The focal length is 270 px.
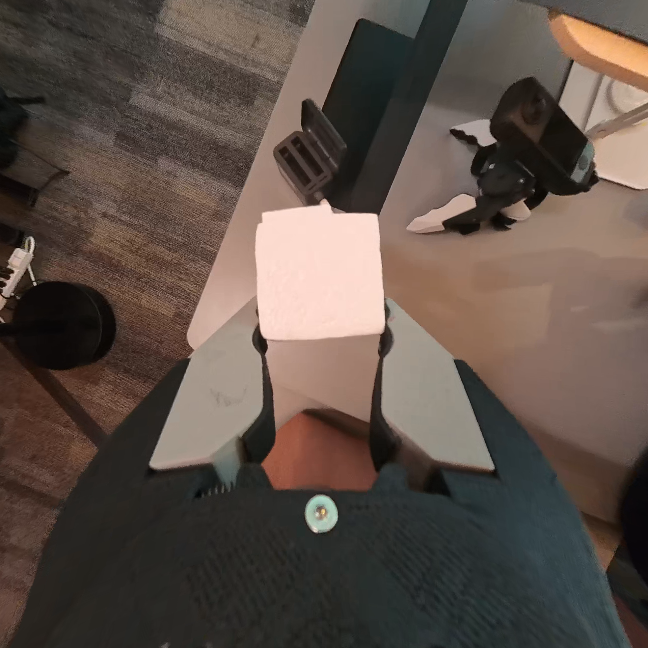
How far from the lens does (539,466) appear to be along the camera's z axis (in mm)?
61

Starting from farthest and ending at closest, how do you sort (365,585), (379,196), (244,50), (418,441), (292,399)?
(244,50), (292,399), (379,196), (418,441), (365,585)

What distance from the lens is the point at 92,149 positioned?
116.1 cm

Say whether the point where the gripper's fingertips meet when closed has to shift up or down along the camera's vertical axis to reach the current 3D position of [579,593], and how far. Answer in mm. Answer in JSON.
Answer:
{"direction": "down", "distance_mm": 59}

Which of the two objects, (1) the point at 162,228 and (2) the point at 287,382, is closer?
(2) the point at 287,382

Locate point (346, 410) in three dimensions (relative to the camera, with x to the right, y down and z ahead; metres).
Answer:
(0.033, 0.129, 0.404)

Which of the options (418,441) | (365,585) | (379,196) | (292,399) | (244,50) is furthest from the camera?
(244,50)

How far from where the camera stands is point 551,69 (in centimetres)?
37.7

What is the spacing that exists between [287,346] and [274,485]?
0.178m

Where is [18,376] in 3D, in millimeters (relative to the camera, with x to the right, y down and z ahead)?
(-1359, 232, 1209)

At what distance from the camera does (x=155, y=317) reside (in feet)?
3.902

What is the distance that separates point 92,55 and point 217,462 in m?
1.849

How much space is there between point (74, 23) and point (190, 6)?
0.497 metres

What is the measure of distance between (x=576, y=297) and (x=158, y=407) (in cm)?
52.0

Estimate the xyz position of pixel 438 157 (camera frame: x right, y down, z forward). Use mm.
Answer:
(163, -236, 386)

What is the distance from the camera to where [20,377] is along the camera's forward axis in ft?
3.968

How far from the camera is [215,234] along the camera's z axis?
46.05 inches

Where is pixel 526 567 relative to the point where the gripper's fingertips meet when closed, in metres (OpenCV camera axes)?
(0.033, 0.054, -0.108)

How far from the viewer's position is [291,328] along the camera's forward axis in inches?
4.06

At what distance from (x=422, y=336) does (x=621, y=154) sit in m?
0.524

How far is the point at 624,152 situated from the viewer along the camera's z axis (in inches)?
14.84

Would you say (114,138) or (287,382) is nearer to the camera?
(287,382)

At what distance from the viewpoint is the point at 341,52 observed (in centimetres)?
38.2

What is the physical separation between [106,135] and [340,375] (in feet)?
4.924

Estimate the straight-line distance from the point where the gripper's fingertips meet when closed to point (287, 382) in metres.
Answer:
0.276

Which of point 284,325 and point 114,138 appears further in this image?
point 114,138

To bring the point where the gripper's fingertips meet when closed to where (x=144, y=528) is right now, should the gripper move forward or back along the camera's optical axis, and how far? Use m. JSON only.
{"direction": "back", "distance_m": 0.101}
